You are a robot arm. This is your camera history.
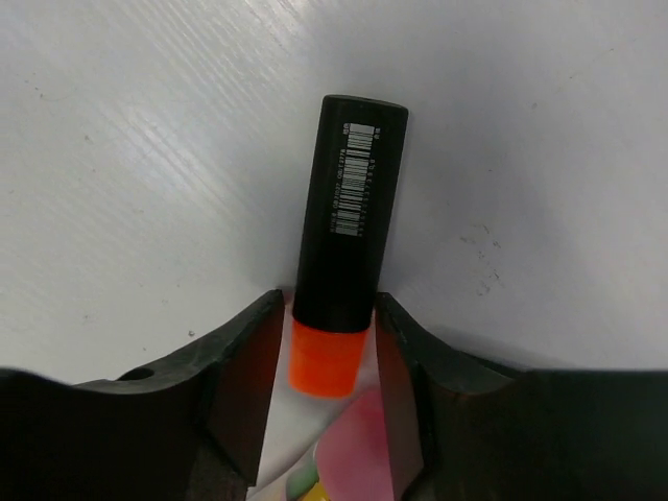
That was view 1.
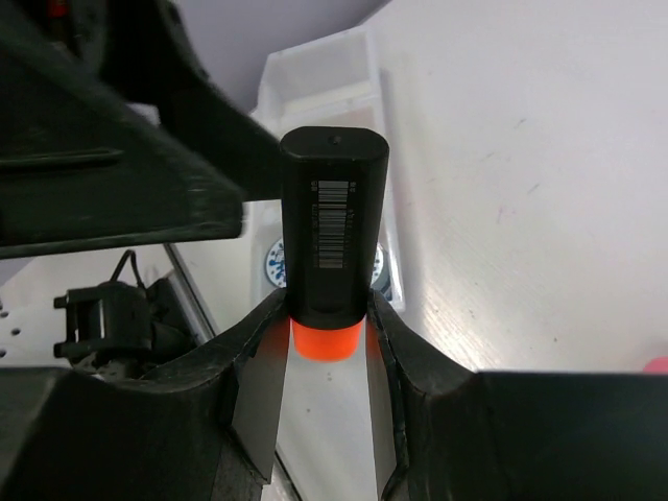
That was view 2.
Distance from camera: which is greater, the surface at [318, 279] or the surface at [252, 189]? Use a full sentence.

Comparing how far the surface at [318, 279] and the surface at [252, 189] are from the camera, the farther is the surface at [252, 189].

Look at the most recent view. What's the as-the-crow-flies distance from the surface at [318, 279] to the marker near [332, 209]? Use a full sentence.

The distance of the surface at [318, 279] from the marker near [332, 209] is about 26mm.

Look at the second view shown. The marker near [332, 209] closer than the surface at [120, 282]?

yes

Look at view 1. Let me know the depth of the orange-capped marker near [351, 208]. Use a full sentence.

The z-distance from the camera to the orange-capped marker near [351, 208] is 119mm.

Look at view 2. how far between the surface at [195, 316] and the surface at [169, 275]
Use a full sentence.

The real-world distance between the surface at [195, 316] and the surface at [169, 275] is approximately 78mm.

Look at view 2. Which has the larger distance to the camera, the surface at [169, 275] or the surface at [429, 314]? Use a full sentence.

Of the surface at [169, 275] and the surface at [429, 314], the one with the larger depth is the surface at [169, 275].

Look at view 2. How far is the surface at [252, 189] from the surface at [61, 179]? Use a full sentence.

The straight-line distance between the surface at [252, 189] and the surface at [61, 179] is 94mm.

